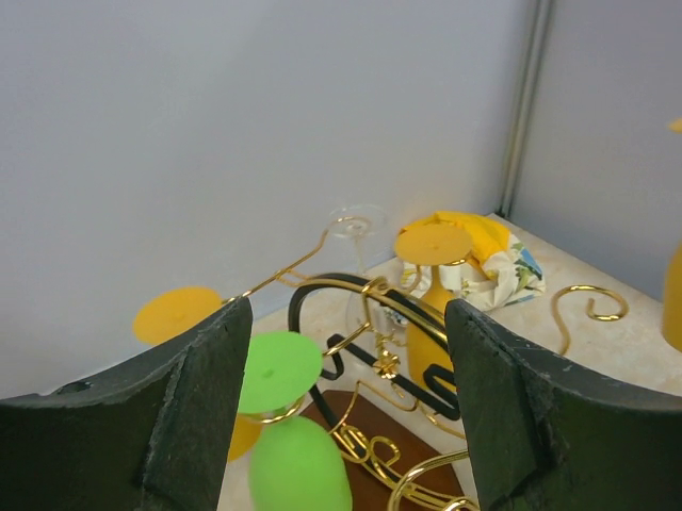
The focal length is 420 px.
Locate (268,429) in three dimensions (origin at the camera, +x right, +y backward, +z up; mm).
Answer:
(-59, -310, -130)

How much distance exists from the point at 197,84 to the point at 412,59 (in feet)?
1.118

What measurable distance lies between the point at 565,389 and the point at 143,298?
64.3 cm

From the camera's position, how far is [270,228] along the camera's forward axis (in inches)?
26.57

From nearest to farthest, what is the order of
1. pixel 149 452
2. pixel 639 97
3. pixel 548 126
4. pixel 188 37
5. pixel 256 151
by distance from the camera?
pixel 149 452
pixel 188 37
pixel 256 151
pixel 639 97
pixel 548 126

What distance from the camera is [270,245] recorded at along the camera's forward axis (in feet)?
2.269

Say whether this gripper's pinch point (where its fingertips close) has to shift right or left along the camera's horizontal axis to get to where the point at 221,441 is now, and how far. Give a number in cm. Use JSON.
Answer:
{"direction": "left", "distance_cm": 3.6}

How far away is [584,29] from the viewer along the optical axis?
68.7 centimetres

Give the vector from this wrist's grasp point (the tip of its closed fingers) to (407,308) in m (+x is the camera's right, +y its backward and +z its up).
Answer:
(0.043, -0.148, -0.018)

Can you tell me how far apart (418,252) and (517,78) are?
23.26 inches

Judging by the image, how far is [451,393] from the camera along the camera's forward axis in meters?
0.314

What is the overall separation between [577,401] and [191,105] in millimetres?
555

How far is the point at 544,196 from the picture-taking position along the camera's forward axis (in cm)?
87.0

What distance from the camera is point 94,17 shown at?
0.427m

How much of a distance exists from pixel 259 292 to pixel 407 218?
12.86 inches

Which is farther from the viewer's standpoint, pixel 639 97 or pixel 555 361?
pixel 639 97

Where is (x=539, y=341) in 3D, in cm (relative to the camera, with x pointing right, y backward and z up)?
(29.5, -63.2, -13.0)

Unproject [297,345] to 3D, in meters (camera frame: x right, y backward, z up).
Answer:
(-0.035, -0.297, -0.064)

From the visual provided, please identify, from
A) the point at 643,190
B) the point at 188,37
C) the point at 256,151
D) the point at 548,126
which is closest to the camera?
the point at 188,37

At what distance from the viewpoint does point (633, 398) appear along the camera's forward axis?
6.3 cm

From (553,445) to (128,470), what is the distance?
72mm

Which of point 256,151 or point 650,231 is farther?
point 650,231

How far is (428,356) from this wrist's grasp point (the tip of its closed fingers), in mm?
191

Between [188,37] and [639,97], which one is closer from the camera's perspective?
[188,37]

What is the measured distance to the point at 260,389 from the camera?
0.267m

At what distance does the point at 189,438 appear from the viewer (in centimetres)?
9.4

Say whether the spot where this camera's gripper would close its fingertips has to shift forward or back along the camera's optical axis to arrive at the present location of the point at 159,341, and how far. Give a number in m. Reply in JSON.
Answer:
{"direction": "forward", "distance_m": 0.183}
